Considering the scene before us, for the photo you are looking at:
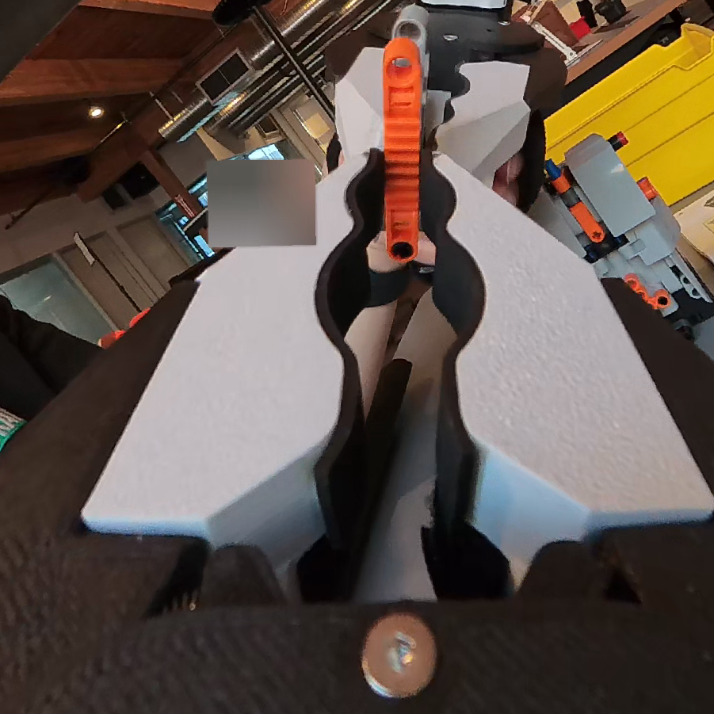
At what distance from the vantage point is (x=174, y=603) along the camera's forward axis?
6.7cm

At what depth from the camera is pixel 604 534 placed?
67mm

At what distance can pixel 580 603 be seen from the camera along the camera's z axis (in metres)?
0.059

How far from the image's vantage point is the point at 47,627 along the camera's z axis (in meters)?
0.065

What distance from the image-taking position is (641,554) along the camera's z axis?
0.065 m

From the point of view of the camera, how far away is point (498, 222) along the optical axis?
103mm

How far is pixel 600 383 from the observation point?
79mm

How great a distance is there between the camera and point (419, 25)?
0.138m
